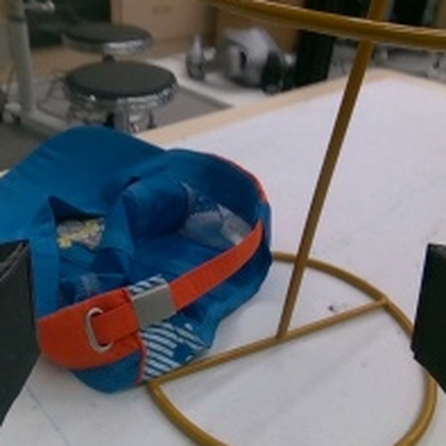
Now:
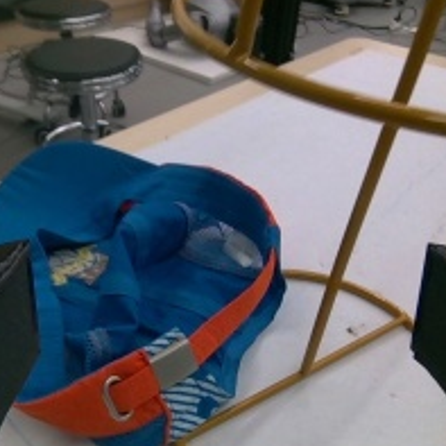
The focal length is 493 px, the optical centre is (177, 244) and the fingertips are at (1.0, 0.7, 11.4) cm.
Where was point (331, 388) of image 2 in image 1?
[305, 354]
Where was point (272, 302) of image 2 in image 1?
[258, 275]
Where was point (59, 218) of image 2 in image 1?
[72, 192]
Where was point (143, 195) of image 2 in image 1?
[149, 174]
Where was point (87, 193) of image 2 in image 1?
[98, 172]
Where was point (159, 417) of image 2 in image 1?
[135, 352]
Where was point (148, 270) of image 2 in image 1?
[147, 242]
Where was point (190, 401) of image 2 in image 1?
[167, 344]
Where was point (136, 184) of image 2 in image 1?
[144, 165]
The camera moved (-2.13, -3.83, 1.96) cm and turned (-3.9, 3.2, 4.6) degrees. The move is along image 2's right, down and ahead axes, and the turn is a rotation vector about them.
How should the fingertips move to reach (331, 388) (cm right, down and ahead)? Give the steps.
In image 1: (305, 354)
Lens distortion: small
Without the rotation = (305, 354) rotated by (3.9, -3.2, -4.6) degrees = (282, 309)
Parallax in y = 309 − 388 = -79 px
Pixels from centre = 309 − 244 = 65 px
Depth = (focal length × move down − pixels from centre × move ahead) / parallax = (493 × (-3.83) − 65 × 1.96) / (-79) = (-1888.19 − 127.4) / (-79) = -2015.59 / (-79) = 25.5 cm
Right of the camera = (x − centre x) × depth / focal length = (331 − 177) × 25.5 / 493 = 8.0 cm
Down from the camera = (y − centre y) × depth / focal length = (388 − 244) × 25.5 / 493 = 7.4 cm
Offset = (right, down, depth) − fingertips = (8.0, 7.4, 25.5) − (1.0, 0.7, 11.4) = (7.0, 6.7, 14.1) cm
Would the fingertips close on that exact spot? no
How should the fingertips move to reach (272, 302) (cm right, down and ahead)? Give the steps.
In image 1: (258, 275)
Lens distortion: small
Without the rotation = (258, 275) rotated by (3.9, -3.2, -4.6) degrees = (231, 236)
Parallax in y = 236 − 302 = -66 px
Pixels from centre = 236 − 244 = -8 px
Depth = (focal length × move down − pixels from centre × move ahead) / parallax = (493 × (-3.83) − (-8) × 1.96) / (-66) = (-1888.19 − (-15.68)) / (-66) = -1872.51 / (-66) = 28.4 cm
Right of the camera = (x − centre x) × depth / focal length = (272 − 177) × 28.4 / 493 = 5.5 cm
Down from the camera = (y − centre y) × depth / focal length = (302 − 244) × 28.4 / 493 = 3.3 cm
Offset = (right, down, depth) − fingertips = (5.5, 3.3, 28.4) − (1.0, 0.7, 11.4) = (4.5, 2.6, 17.0) cm
Would the fingertips close on that exact spot? no
